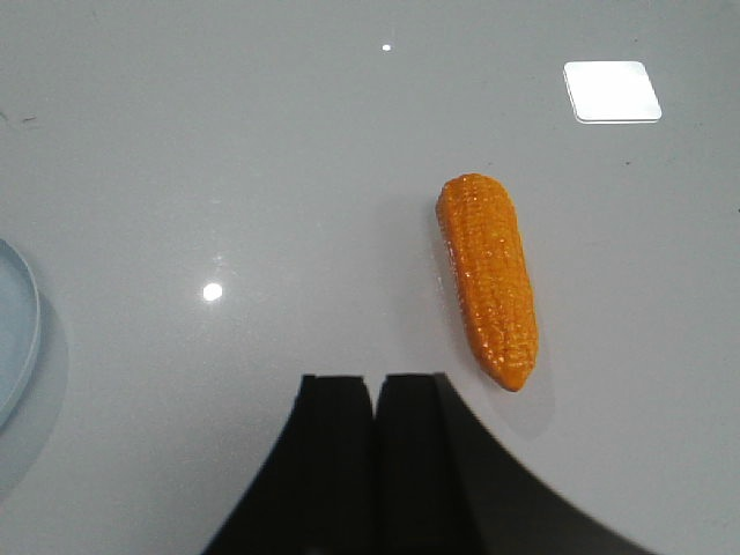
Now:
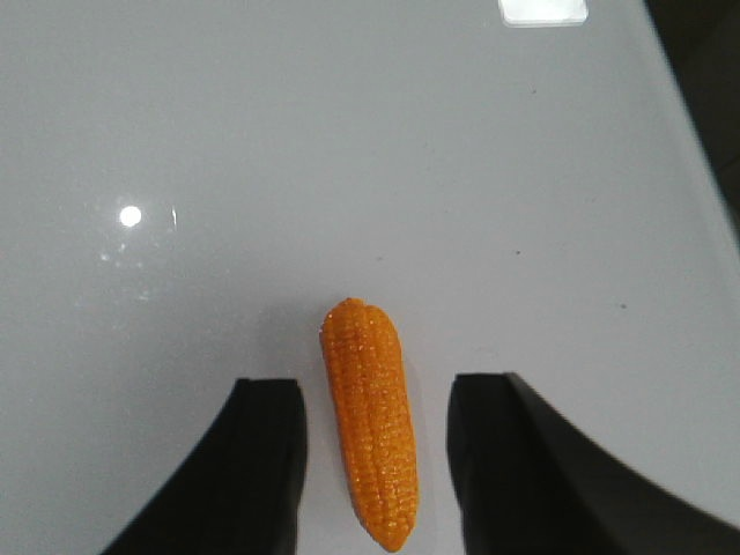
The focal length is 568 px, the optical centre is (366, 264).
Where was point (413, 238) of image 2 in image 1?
[521, 148]
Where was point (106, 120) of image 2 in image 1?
[247, 56]
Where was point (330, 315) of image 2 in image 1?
[447, 183]
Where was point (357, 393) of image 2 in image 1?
[476, 239]
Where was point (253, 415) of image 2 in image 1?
on the gripper
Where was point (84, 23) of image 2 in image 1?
out of view
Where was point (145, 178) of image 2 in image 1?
[277, 97]
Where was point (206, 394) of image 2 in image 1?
[325, 260]
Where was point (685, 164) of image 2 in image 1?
out of view
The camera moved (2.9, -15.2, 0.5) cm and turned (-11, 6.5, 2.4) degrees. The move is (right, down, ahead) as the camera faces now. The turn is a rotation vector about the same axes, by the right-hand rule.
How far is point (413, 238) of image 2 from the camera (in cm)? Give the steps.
Same point in image 1: (521, 148)
Lens distortion: small
With the camera's turn undone = (521, 148) rotated by (11, -6.5, -2.4) degrees = (453, 27)
Shift in y = 27 - 238 = -211 px
Pixels from centre = 27 - 264 = -237 px
Depth = (focal length · move down - pixels from centre · move ahead) / shift = (568 · (-15.2) - (-237) · 0.5) / (-211) = (-8633.6 - (-118.5)) / (-211) = -8515.1 / (-211) = 40.4 cm
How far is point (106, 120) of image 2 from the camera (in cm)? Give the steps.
Same point in image 1: (247, 56)
Lens distortion: small
With the camera's turn undone = (247, 56) rotated by (11, -6.5, -2.4) degrees = (150, -81)
Shift in y = -81 - 120 = -201 px
Pixels from centre = -81 - 264 = -345 px
Depth = (focal length · move down - pixels from centre · move ahead) / shift = (568 · (-15.2) - (-345) · 0.5) / (-201) = (-8633.6 - (-172.5)) / (-201) = -8461.1 / (-201) = 42.1 cm
